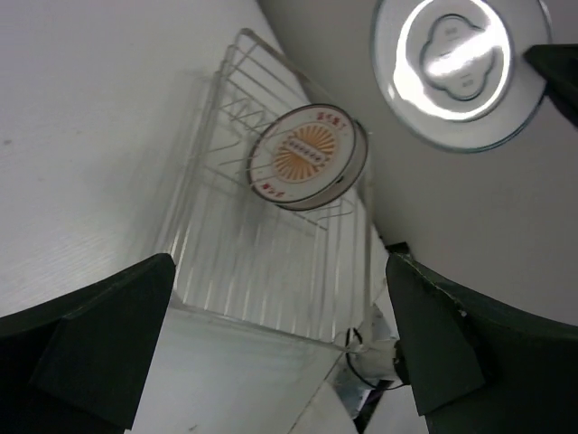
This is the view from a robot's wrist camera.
Question: Would a finger opening of 10 cm be too small for the white plate located at <303, 153>?
Answer: Yes

Question: Where the rack located at <269, 268> currently is, that's where the white plate located at <303, 153> should go; what's the move in the camera's left/right, up/down and forward/back directions?
Answer: 5.3 cm left, 17.6 cm down, 1.7 cm forward

